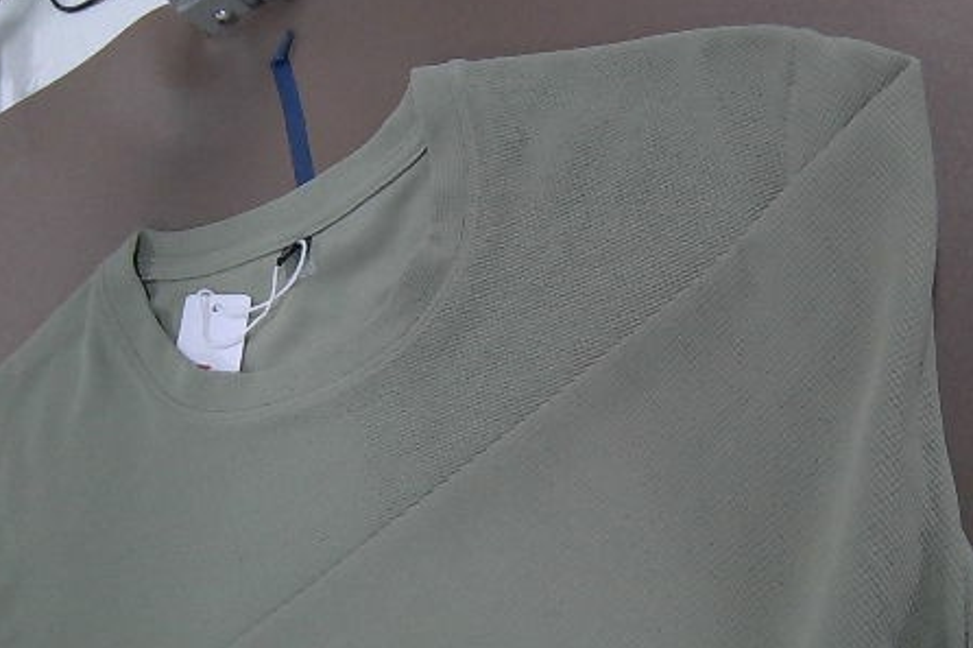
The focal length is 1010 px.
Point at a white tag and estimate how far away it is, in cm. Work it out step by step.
Pixel: (227, 310)
Opposite edges: (206, 368), (219, 293)
Apparent span = sqrt((219 - 206)^2 + (368 - 293)^2) = 76 px
Actual span ≈ 3.5 cm
Distance = focal length * actual span / apparent span = 1010 * 3.5 / 76 = 46.5 cm
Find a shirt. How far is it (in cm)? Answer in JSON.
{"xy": [544, 616], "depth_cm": 37.9}
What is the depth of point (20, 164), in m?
0.526
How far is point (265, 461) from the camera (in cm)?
43.9
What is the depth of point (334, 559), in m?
0.418
